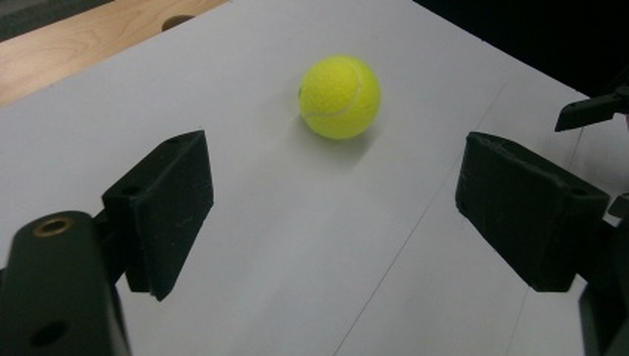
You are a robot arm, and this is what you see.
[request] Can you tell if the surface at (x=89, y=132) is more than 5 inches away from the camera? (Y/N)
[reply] Y.
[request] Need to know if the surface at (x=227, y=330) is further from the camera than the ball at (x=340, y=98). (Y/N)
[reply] N.
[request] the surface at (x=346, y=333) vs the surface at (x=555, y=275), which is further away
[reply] The surface at (x=346, y=333).
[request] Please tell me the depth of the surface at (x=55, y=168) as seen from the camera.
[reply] 8.9 inches.
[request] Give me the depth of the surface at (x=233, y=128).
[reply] 10.6 inches.
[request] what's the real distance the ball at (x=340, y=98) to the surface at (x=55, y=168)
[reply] 8.2 inches.
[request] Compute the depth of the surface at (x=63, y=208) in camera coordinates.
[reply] 8.3 inches.
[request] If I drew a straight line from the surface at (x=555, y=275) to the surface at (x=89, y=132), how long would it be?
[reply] 11.4 inches.
